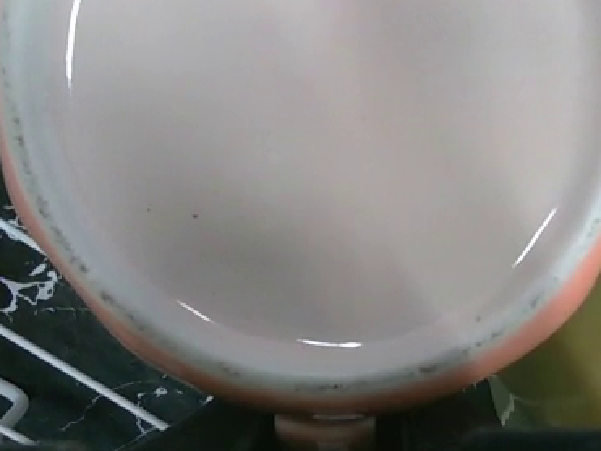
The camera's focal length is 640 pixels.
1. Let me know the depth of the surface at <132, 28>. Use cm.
7.3cm
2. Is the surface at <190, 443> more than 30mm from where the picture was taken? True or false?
true
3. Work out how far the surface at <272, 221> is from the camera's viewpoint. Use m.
0.073m
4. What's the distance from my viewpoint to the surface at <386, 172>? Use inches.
2.8in
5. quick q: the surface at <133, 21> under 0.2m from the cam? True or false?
true
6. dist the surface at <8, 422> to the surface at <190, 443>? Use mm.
184mm
